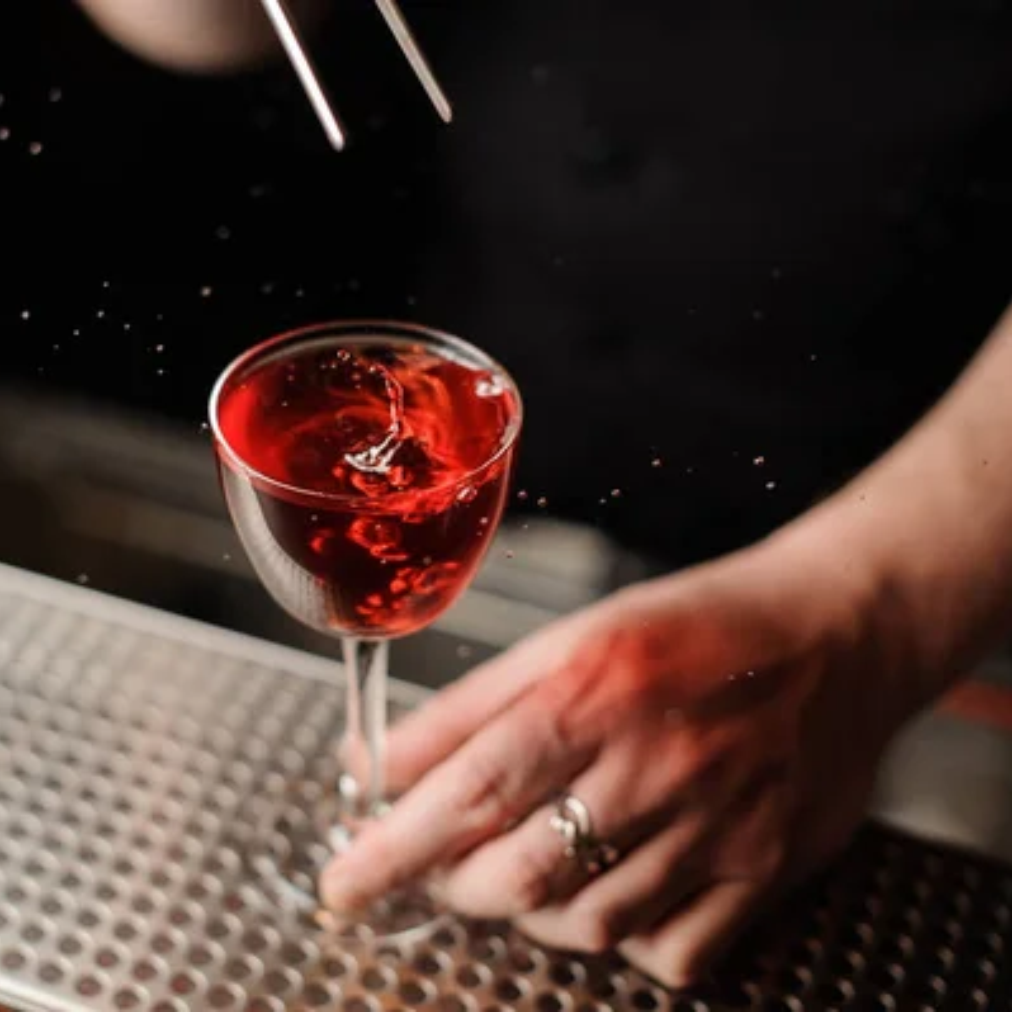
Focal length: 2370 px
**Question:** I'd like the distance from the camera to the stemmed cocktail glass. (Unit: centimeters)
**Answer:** Roughly 53.8 cm.

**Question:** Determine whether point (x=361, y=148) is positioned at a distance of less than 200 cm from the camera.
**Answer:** Yes.

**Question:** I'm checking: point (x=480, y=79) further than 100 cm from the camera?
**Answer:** No.

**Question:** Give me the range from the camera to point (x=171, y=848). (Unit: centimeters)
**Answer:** Roughly 62.8 cm.

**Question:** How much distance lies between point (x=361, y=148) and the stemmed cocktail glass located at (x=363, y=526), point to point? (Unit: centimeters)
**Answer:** Roughly 19.8 cm.

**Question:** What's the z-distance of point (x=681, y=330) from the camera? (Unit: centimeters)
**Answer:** Roughly 70.7 cm.

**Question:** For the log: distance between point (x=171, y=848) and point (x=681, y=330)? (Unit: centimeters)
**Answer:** Roughly 21.8 cm.

